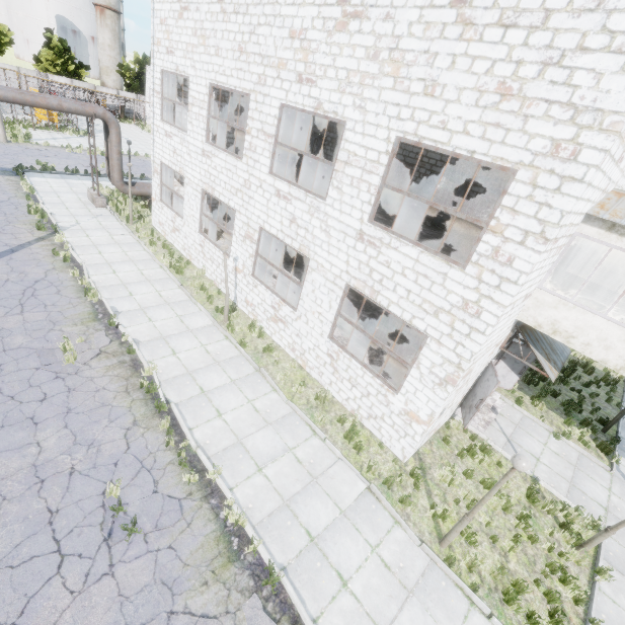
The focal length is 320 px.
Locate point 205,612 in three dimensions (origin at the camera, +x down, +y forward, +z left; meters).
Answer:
(5.35, 5.79, 1.92)

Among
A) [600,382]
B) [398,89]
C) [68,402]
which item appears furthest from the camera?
[600,382]

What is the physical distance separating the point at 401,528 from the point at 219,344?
797cm

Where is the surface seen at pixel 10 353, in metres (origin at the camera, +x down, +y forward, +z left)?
(1.17, 9.32, 8.73)

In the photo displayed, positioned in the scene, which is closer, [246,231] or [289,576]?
[289,576]

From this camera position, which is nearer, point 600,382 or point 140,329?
point 140,329

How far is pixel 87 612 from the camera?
213 inches

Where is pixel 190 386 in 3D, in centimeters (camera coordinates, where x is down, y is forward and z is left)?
(227, 995, 374)

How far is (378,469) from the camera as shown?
8.76 m

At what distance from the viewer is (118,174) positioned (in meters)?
19.4

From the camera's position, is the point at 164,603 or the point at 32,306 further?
the point at 32,306

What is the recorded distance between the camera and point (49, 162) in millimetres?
24424

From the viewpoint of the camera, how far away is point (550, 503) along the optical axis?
929cm

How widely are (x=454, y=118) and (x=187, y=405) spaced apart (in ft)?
32.0

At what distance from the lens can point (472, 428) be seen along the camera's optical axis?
11356 millimetres

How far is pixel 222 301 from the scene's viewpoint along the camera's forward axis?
47.1 ft

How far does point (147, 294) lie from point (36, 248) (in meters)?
5.72

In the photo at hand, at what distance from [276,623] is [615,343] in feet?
30.8

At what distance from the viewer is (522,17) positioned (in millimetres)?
5674

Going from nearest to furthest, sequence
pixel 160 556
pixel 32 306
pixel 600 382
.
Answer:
pixel 160 556 → pixel 32 306 → pixel 600 382

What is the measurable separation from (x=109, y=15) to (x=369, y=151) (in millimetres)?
107344

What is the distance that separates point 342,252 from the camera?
956cm

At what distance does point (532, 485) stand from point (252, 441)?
8.36m
